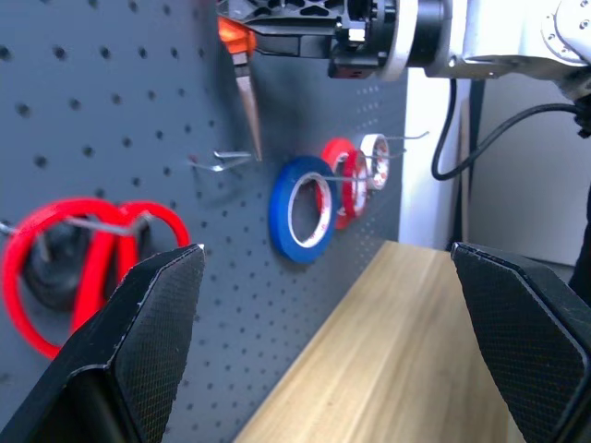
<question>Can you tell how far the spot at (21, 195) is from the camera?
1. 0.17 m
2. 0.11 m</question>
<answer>1. 0.17 m</answer>
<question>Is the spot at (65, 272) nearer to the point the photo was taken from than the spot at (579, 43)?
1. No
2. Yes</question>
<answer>2. Yes</answer>
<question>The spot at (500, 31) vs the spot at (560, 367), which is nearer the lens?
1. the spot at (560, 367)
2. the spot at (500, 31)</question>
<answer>1. the spot at (560, 367)</answer>
